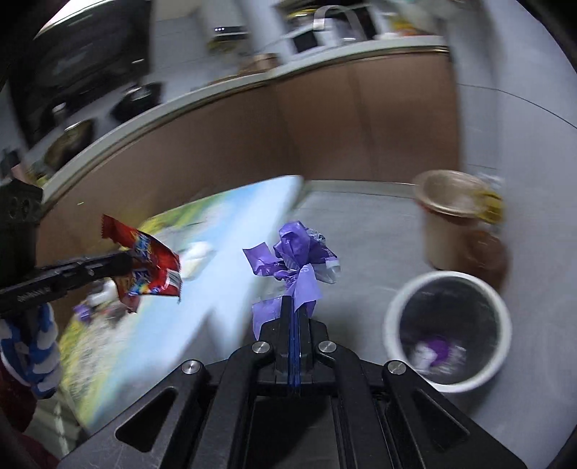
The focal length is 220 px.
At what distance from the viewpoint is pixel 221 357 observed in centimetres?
19.0

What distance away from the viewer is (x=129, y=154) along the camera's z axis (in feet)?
1.83

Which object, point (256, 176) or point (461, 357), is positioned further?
point (256, 176)

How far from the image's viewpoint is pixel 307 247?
0.453 ft

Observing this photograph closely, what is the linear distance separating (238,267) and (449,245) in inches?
24.16

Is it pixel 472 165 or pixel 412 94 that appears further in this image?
pixel 412 94

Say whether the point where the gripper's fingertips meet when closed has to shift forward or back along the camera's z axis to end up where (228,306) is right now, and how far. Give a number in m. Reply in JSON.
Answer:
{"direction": "forward", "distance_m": 0.111}

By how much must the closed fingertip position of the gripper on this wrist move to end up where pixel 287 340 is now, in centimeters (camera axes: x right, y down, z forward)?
(-0.3, 0.1, -4.6)

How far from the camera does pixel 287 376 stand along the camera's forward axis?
68mm

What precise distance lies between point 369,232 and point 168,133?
3.019 ft

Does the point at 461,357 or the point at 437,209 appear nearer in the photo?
the point at 461,357

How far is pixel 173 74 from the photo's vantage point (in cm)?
97.8

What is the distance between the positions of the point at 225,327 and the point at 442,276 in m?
0.41

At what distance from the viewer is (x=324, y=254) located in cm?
14.3

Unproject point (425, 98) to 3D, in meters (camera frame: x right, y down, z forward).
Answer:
(0.543, -0.603, 0.639)

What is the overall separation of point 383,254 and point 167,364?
2.643 feet

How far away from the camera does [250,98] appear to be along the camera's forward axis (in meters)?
0.89

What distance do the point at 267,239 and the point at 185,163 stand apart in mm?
646

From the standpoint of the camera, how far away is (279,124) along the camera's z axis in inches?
42.58

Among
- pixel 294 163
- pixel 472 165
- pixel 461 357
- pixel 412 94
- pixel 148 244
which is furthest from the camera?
pixel 294 163

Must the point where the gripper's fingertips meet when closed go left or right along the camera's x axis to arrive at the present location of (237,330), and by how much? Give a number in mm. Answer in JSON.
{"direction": "left", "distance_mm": 58}

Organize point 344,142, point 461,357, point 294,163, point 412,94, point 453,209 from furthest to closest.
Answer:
point 294,163, point 344,142, point 412,94, point 453,209, point 461,357

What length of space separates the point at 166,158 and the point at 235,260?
633 mm

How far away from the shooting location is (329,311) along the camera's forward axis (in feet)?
2.35

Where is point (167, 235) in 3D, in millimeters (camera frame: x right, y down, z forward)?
(-224, -18, 353)

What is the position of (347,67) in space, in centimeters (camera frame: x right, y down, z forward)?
(24.1, -78.8, 72.8)

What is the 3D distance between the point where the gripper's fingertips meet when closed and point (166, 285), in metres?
0.10
